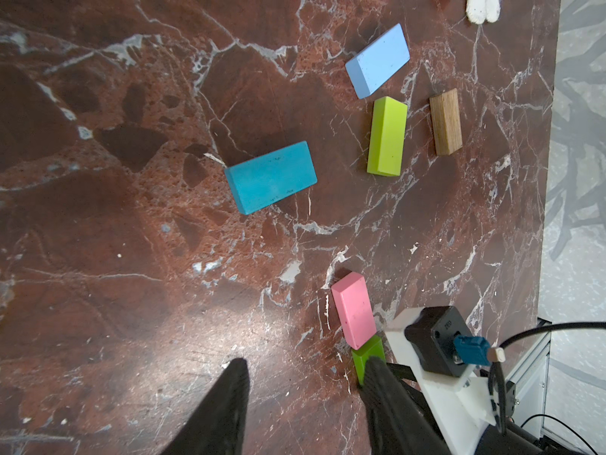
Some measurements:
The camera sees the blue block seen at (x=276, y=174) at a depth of 17.4cm.
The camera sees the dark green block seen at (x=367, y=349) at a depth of 24.2cm.
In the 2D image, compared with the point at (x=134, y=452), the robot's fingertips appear higher.
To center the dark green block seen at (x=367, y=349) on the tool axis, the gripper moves 5.7cm right and 11.9cm down.
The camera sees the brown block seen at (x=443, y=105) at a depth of 26.5cm.
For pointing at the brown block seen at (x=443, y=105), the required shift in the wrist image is up.
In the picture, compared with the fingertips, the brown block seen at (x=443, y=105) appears higher.
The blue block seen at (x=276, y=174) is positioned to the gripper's left.
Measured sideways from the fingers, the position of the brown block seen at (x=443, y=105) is 14.2cm right.
